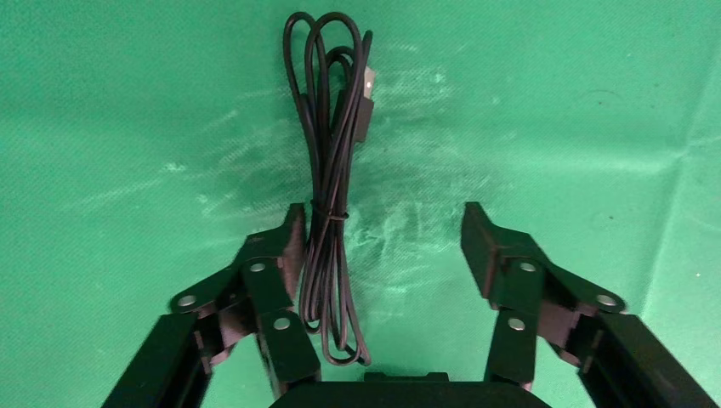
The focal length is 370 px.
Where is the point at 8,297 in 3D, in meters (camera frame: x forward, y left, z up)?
(0.165, 0.159, -0.040)

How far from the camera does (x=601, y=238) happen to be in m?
0.20

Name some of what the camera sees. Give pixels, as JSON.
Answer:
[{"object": "power cord", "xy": [327, 205]}]

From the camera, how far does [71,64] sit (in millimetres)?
143

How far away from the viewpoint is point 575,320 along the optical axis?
0.10 meters

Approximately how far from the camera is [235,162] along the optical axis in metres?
0.17

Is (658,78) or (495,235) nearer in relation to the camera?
(495,235)

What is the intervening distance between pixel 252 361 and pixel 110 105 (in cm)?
13.9

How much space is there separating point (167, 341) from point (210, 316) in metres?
0.01

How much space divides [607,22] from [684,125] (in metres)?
0.07

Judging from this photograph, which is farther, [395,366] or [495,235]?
[395,366]

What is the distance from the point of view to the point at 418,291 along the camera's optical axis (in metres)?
0.20

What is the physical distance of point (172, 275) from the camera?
0.576 ft

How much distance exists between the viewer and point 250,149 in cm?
16.7

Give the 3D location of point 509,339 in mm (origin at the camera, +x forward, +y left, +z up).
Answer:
(87, -34, -31)

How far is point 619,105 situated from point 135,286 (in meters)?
0.25

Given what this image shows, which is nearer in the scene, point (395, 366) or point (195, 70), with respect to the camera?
point (195, 70)

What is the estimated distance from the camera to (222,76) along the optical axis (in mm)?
154
